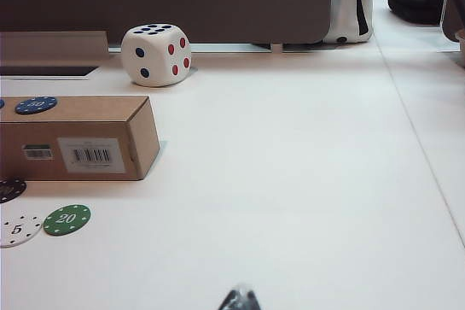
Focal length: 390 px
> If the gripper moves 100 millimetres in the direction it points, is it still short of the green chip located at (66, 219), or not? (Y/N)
Y
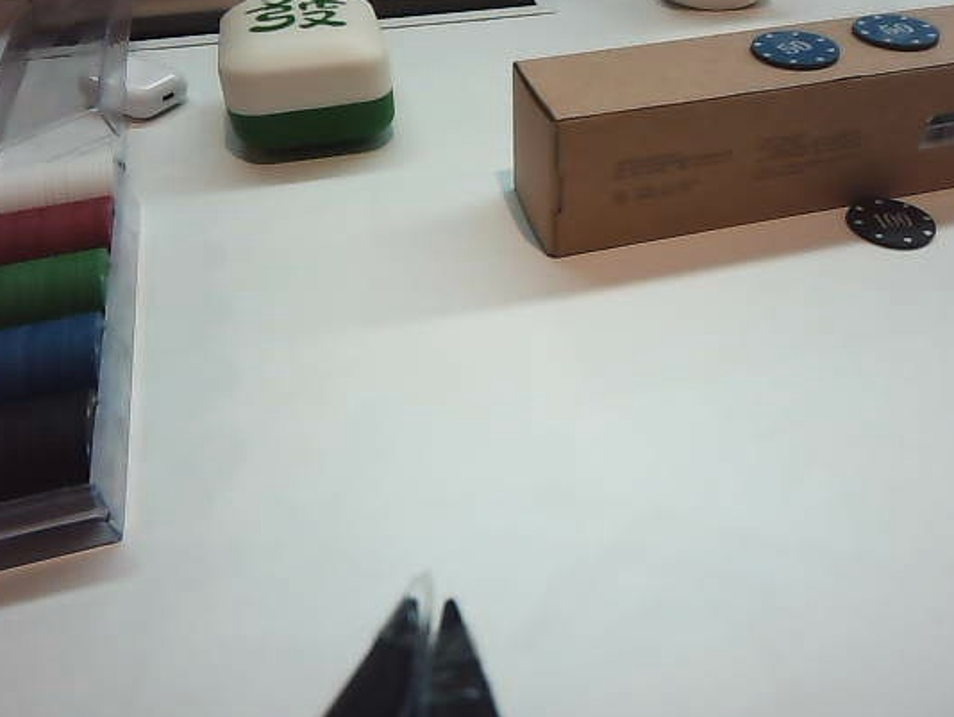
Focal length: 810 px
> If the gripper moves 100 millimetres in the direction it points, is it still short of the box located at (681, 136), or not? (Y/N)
Y
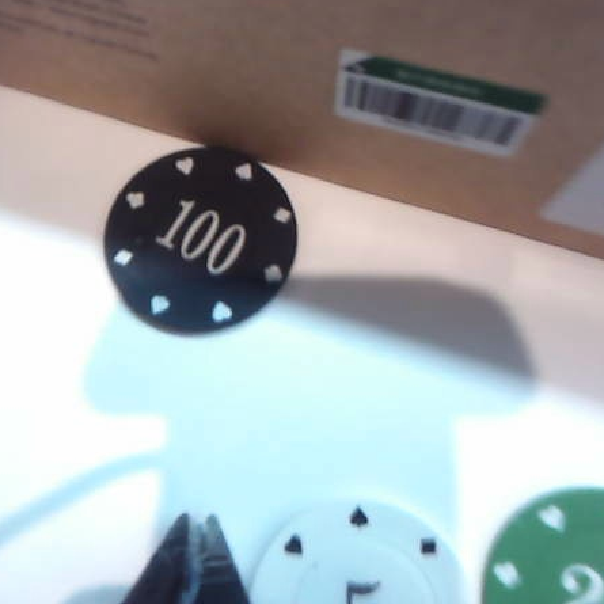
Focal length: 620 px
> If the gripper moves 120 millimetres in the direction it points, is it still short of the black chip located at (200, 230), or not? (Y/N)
N
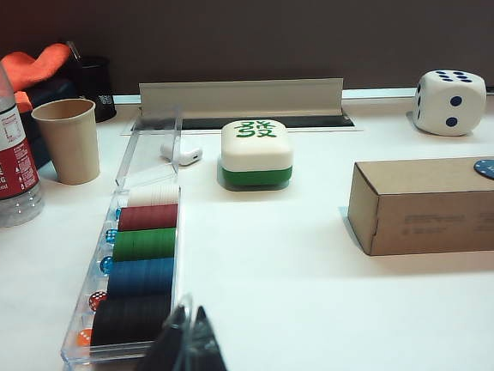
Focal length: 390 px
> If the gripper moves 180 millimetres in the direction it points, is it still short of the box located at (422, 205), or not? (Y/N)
Y
